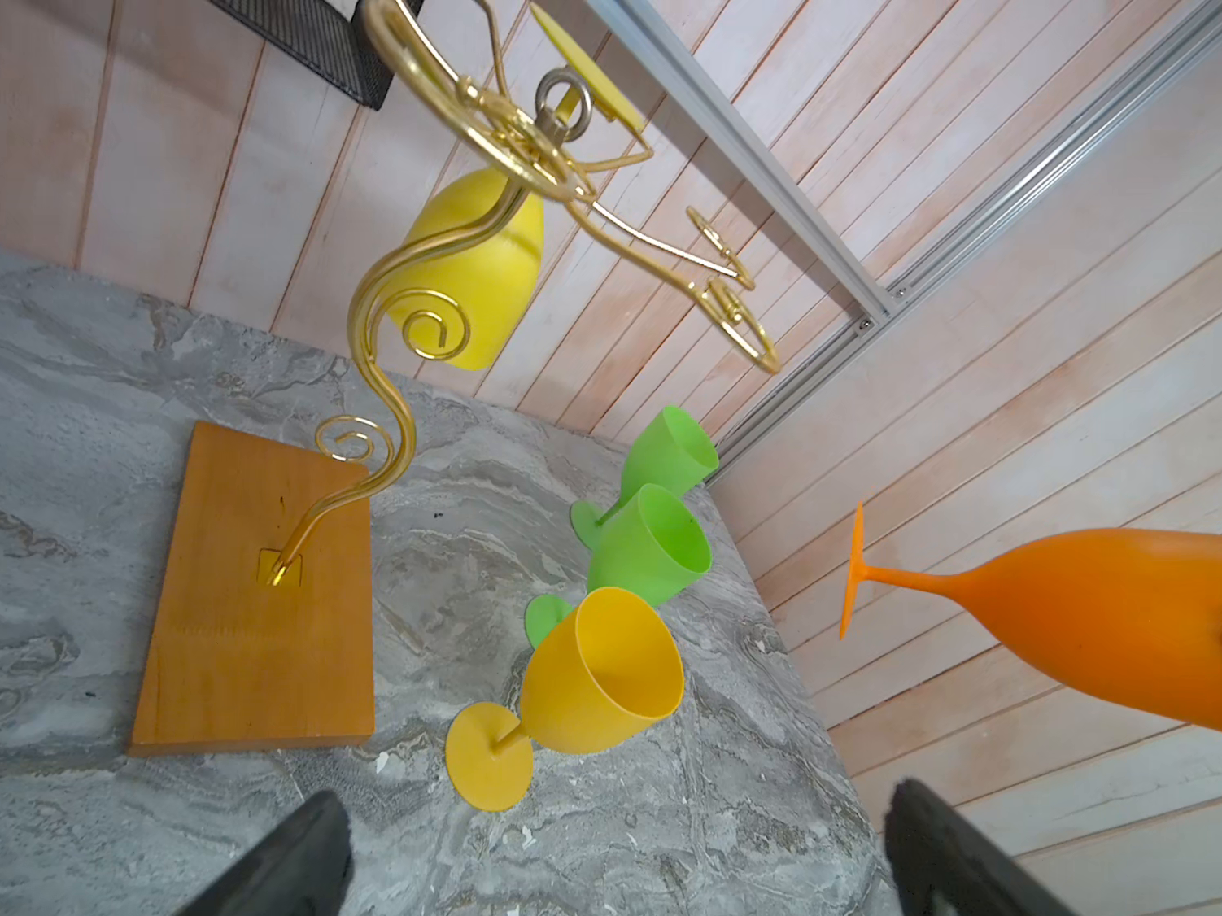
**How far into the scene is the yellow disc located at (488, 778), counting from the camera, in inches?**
Around 15.4 in.

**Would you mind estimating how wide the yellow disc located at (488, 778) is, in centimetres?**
Around 6.6 cm.

